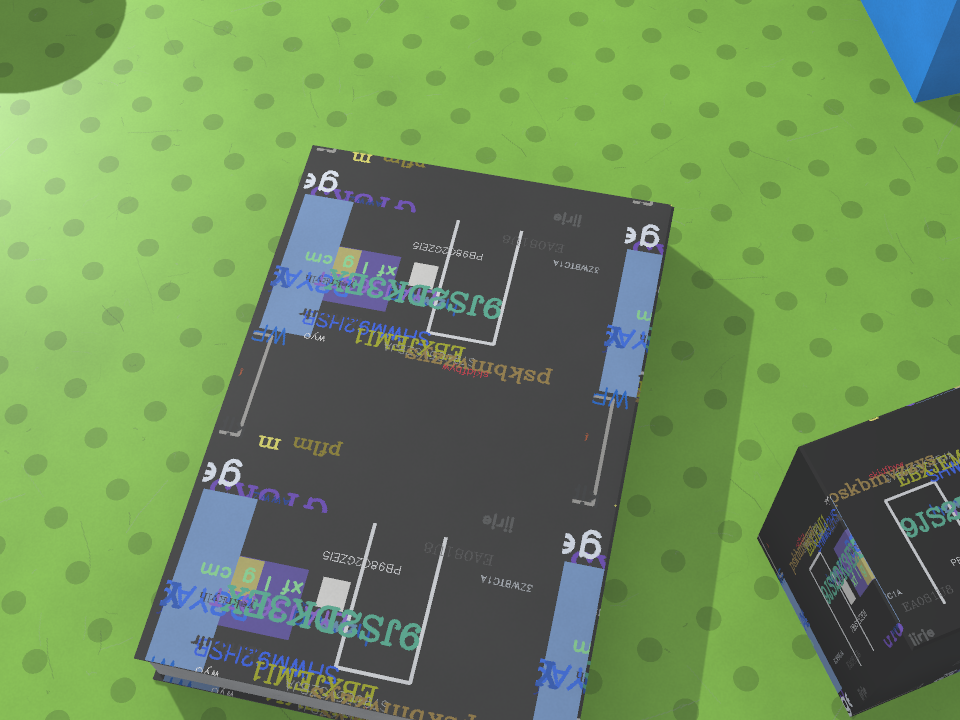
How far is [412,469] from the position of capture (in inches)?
16.73

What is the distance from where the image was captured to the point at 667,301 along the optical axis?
0.481 m

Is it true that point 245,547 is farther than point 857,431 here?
Yes

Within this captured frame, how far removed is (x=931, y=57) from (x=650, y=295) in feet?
0.499

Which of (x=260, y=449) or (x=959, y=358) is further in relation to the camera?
(x=959, y=358)

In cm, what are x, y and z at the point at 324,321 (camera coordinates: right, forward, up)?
(-5.3, 45.2, 1.3)

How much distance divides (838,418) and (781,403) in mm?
20

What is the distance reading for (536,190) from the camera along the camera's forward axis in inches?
18.73

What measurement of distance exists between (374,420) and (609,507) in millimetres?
81

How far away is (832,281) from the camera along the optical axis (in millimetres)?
484

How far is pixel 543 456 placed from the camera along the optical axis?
1.398ft

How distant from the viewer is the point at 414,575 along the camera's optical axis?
1.339 feet

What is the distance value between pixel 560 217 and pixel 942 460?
0.532 ft

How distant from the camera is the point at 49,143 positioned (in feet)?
1.712

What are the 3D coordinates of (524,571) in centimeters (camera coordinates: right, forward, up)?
(1.4, 40.8, -6.5)

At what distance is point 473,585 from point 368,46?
243 mm

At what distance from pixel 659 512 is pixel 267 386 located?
0.137 meters

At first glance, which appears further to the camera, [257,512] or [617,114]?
[617,114]

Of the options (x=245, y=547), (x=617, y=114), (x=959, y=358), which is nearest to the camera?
(x=245, y=547)

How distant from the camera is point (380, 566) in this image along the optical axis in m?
0.410

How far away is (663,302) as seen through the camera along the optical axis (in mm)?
481

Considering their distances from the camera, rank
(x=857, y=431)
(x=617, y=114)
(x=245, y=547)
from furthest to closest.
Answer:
(x=617, y=114) → (x=245, y=547) → (x=857, y=431)

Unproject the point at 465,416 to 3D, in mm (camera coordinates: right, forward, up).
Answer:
(-5, 434, -18)
